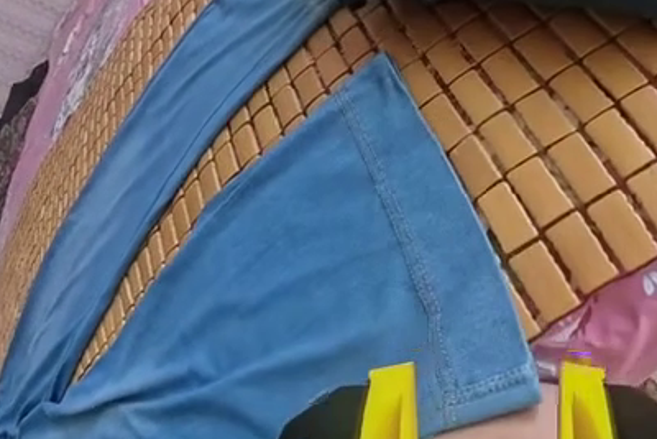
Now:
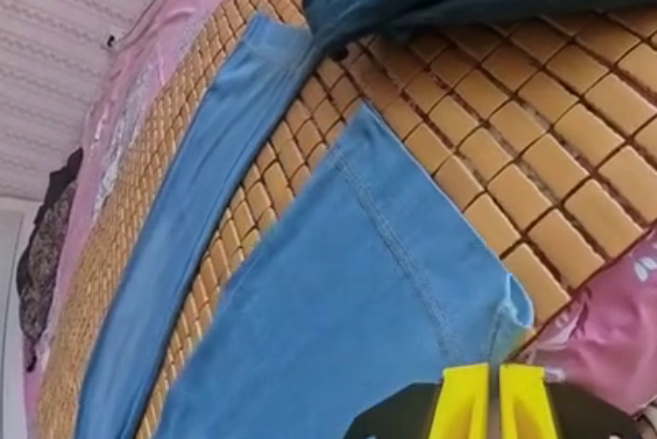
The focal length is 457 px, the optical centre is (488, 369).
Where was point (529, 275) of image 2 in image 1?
[541, 272]
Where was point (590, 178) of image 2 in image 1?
[616, 188]
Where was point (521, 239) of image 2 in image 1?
[538, 235]
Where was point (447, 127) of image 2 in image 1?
[468, 103]
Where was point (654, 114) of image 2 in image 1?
out of view
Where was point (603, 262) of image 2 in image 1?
[617, 273]
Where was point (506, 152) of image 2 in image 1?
[530, 143]
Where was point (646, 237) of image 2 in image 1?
out of view
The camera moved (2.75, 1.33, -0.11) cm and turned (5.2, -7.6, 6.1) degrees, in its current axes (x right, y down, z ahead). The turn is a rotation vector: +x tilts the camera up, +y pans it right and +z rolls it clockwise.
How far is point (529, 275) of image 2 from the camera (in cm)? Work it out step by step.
Match in image 1: (541, 272)
Lens distortion: small
Without the rotation = (541, 272) rotated by (-5.2, 7.6, -6.1) degrees = (594, 305)
Parallax in x = 594 - 529 = 65 px
Pixels from centre = 594 - 488 = 106 px
Depth = (focal length × move right - pixels from centre × move ahead) / parallax = (457 × 2.75 - 106 × (-0.11)) / 65 = (1256.75 - (-11.66)) / 65 = 1268.41 / 65 = 19.5 cm
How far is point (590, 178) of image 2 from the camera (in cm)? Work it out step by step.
Match in image 1: (616, 188)
Lens distortion: too large to triangulate
Depth ≈ 18.1 cm
